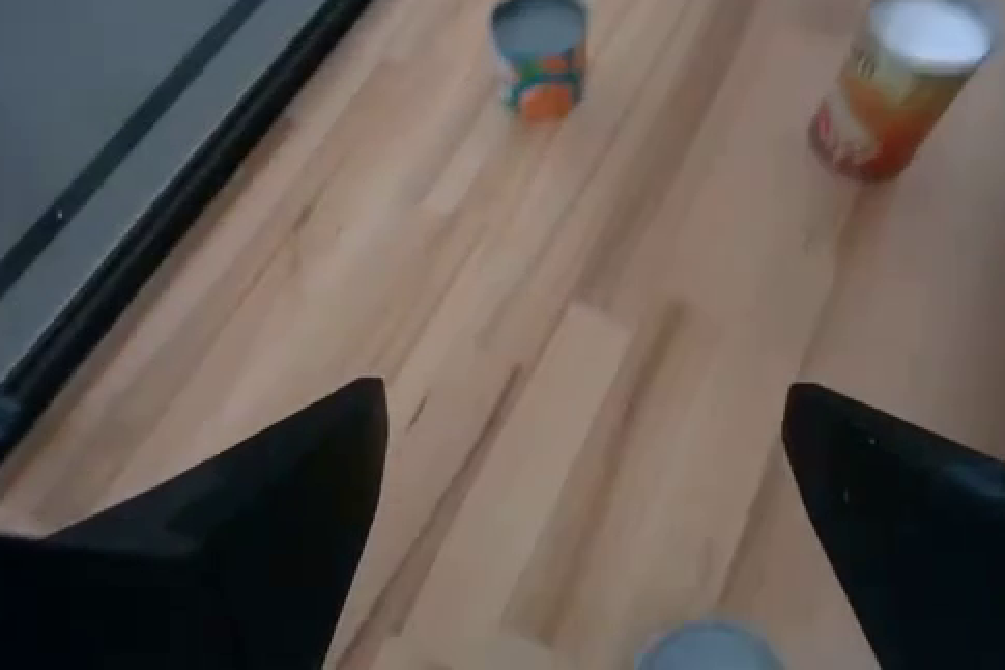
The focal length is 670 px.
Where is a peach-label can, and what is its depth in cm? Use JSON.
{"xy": [929, 36], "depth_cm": 35.3}
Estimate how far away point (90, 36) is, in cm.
158.9
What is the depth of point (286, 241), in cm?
44.0
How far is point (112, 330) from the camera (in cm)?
41.9
